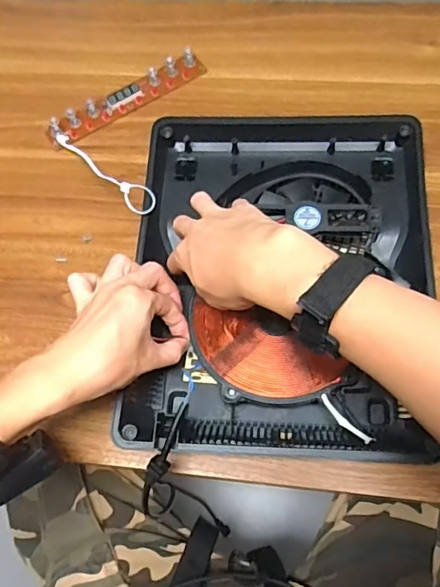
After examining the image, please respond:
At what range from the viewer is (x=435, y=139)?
58.2cm

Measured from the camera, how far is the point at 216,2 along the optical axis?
703 mm

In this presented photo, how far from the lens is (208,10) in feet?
2.295

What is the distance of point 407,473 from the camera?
16.75 inches

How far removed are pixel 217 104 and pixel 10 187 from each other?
10.37 inches

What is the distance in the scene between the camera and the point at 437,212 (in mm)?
541

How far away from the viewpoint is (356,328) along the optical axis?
29.1cm

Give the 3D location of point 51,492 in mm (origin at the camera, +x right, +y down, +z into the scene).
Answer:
(-201, 237, 581)

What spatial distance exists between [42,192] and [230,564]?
1.579ft

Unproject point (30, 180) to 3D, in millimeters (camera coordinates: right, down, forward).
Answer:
(-219, -130, 595)

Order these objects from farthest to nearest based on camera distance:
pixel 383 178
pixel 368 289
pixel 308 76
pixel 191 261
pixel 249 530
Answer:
pixel 249 530 → pixel 308 76 → pixel 383 178 → pixel 191 261 → pixel 368 289

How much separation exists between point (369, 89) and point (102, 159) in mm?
331

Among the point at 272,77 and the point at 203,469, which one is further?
the point at 272,77

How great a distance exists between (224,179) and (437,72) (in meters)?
0.308

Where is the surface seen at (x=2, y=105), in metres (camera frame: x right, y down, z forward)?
(-0.274, -0.235, 0.654)

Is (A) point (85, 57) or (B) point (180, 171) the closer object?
(B) point (180, 171)

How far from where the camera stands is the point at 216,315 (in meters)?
0.445

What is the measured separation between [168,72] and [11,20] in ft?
0.823

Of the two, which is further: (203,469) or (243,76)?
(243,76)

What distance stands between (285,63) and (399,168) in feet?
0.737

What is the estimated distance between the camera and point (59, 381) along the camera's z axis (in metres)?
0.357

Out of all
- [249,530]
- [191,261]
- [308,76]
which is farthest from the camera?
[249,530]

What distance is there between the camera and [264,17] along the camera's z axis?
2.246 feet
